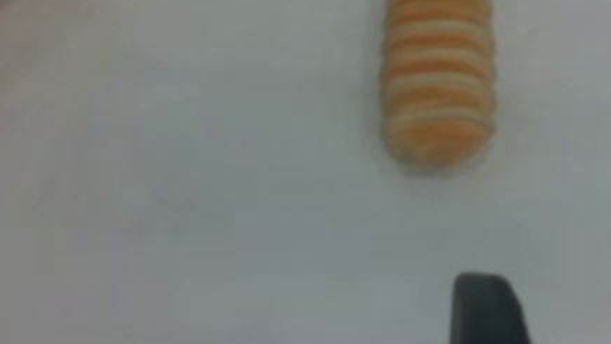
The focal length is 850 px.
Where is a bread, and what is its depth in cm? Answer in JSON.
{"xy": [438, 52], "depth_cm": 46.3}
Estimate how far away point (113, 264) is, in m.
0.452
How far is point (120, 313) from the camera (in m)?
0.439
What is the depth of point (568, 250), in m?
0.447
